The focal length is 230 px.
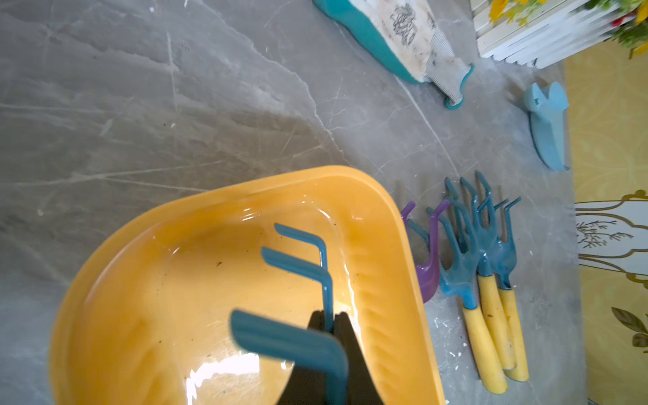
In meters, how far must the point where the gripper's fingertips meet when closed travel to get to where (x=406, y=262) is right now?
0.074

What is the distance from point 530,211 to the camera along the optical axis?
14.26 inches

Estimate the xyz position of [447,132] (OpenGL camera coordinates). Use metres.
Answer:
(0.152, 0.075, -0.282)

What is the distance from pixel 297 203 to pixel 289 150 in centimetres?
4.2

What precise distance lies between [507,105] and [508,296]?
26.9cm

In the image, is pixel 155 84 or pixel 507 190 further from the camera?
pixel 507 190

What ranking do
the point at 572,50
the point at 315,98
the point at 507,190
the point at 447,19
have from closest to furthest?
1. the point at 315,98
2. the point at 447,19
3. the point at 507,190
4. the point at 572,50

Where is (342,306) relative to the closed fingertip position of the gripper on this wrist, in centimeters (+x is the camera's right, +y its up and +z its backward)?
(1.4, -3.8, -9.8)

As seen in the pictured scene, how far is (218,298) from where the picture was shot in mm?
151

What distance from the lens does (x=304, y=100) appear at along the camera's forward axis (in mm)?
196

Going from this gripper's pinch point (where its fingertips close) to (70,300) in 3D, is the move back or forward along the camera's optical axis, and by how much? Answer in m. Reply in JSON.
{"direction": "back", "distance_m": 0.017}

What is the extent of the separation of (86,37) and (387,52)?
0.232 metres

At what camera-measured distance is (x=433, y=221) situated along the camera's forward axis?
225 millimetres

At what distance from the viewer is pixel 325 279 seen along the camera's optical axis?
0.112 metres

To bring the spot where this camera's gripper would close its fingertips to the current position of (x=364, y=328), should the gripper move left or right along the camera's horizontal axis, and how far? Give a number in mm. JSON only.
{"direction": "right", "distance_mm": 33}

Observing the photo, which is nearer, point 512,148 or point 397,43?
point 397,43

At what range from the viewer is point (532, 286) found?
1.137ft

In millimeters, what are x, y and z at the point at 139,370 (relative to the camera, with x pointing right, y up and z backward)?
(-98, -86, -119)

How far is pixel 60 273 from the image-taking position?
122 millimetres

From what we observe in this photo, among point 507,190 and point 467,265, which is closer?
point 467,265

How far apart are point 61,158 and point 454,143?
352mm

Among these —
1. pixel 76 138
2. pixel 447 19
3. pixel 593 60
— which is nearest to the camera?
pixel 76 138

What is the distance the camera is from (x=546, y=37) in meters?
0.313

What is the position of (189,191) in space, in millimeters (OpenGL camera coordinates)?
(-92, 3, -152)

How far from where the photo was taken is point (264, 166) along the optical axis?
0.176 meters

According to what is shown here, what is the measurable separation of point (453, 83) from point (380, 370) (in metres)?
0.293

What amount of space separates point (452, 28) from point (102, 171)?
1.315 ft
